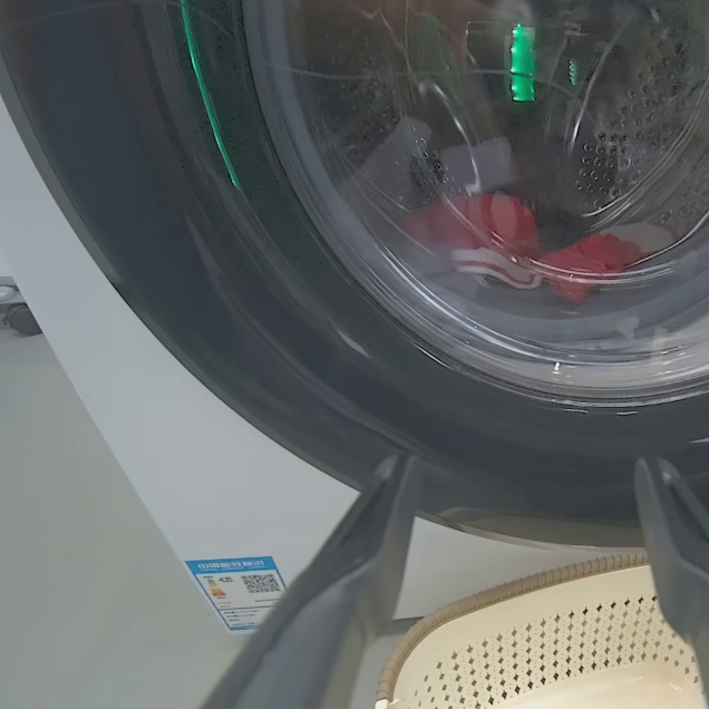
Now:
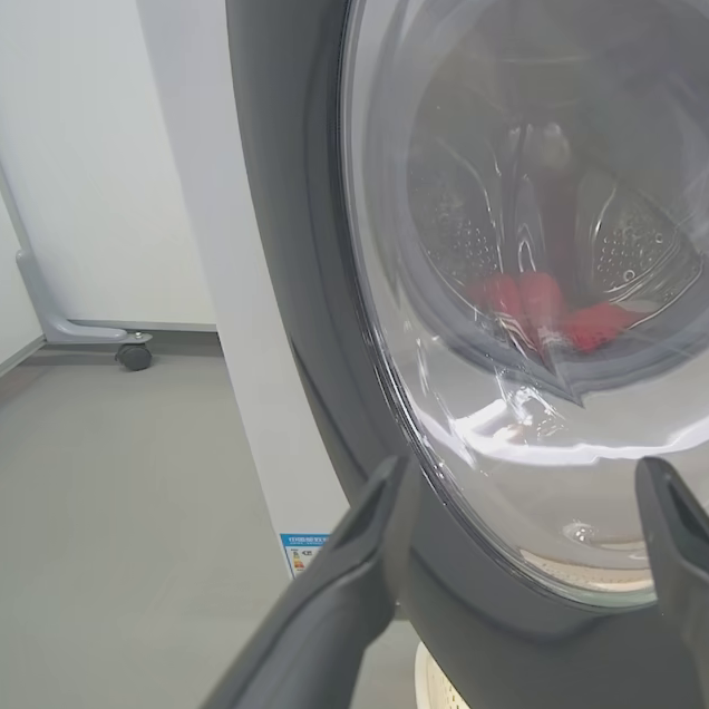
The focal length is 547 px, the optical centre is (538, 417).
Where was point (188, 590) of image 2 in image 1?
[89, 630]
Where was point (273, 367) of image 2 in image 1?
[130, 349]
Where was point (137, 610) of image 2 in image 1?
[23, 664]
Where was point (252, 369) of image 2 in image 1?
[101, 354]
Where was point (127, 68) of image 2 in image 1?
out of view
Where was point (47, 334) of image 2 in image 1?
out of view
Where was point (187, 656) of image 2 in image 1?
out of view
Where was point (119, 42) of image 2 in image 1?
out of view
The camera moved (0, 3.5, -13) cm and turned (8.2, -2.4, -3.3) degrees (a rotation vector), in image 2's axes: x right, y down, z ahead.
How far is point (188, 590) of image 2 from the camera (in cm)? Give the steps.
Same point in image 1: (89, 630)
Lens distortion: too large to triangulate
Depth by eye: about 53.3 cm
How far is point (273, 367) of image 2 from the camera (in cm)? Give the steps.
Same point in image 1: (130, 349)
Lens distortion: too large to triangulate
Depth by eye: about 44.8 cm
